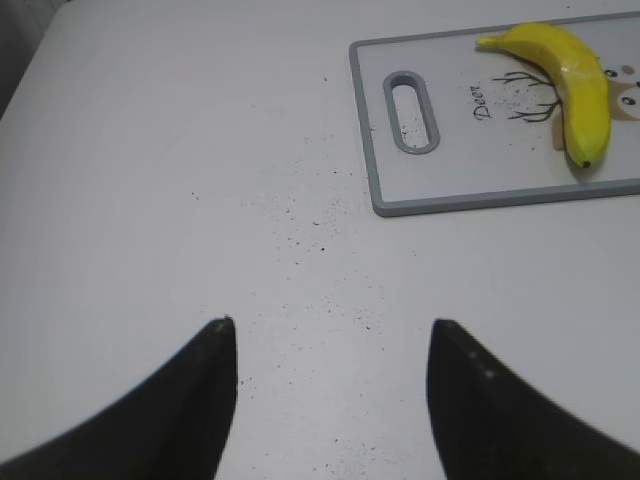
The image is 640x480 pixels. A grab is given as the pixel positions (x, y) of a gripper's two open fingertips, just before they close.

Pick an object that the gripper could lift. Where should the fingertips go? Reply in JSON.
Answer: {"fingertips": [[533, 107], [615, 82]]}

